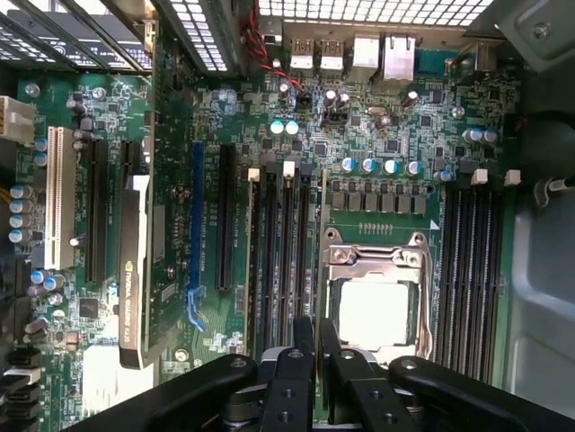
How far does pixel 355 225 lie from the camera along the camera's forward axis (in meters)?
0.227

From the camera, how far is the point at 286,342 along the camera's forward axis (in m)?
0.225

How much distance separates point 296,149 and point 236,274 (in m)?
0.089

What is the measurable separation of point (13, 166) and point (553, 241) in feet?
1.082

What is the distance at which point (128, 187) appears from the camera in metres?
0.158

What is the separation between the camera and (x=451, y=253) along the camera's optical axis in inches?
8.88

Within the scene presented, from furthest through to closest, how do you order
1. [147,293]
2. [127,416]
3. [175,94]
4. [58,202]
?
[58,202], [175,94], [147,293], [127,416]

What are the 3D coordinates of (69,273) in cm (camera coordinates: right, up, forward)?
(-14.0, -3.4, 22.6)

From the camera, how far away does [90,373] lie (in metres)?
0.219

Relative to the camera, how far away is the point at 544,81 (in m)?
0.205

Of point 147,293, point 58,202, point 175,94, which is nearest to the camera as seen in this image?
point 147,293

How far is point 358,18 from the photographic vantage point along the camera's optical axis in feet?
0.599

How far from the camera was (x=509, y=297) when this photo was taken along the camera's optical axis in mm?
230

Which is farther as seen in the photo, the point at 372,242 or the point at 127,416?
the point at 372,242

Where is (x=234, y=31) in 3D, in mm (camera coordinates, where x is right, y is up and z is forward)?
(-26, 94, 176)

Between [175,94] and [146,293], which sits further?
[175,94]

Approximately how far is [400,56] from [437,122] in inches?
2.14

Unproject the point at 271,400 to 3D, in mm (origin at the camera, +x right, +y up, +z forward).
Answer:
(-3, -41, 80)

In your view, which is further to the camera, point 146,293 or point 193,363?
point 193,363

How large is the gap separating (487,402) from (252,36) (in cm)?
19.8

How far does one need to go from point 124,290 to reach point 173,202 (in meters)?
0.050

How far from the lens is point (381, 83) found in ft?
0.678
